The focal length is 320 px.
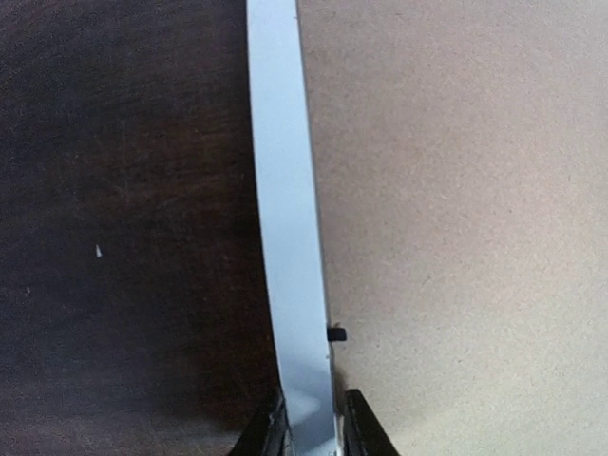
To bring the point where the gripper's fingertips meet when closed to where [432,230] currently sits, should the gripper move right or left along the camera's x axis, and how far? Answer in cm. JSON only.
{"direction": "right", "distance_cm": 4.1}

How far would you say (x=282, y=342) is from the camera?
90 millimetres

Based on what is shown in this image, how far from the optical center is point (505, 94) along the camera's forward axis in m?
0.107

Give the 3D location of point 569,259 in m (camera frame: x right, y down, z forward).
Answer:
(0.119, 0.010, 0.115)

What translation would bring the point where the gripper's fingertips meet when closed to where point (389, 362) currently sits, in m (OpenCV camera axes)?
(0.026, -0.009, 0.011)

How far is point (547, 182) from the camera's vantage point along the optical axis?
0.112 m

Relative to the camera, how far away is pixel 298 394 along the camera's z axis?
8.9 centimetres

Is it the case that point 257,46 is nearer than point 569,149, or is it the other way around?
point 257,46

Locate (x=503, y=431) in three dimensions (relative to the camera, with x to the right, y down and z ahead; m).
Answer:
(0.092, 0.092, 0.114)

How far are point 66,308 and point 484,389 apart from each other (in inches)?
6.57

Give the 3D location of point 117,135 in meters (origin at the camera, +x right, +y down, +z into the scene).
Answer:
(-0.066, -0.035, 0.091)

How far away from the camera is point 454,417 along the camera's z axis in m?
0.109

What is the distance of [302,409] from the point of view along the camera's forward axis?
88 millimetres

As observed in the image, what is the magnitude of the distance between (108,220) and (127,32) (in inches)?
2.76

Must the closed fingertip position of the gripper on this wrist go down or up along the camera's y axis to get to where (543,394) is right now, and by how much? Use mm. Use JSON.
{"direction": "down", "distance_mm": 25}

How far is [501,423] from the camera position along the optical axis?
0.114 metres

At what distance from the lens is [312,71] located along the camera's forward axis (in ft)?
0.319

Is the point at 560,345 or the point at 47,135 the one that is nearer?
the point at 47,135

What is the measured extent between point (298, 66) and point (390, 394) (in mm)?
116

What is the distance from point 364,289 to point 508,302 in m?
0.064

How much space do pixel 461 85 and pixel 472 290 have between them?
0.078 m

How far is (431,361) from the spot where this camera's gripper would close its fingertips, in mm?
46

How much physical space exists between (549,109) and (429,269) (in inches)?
3.86

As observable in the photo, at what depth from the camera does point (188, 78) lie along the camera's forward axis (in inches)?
3.67
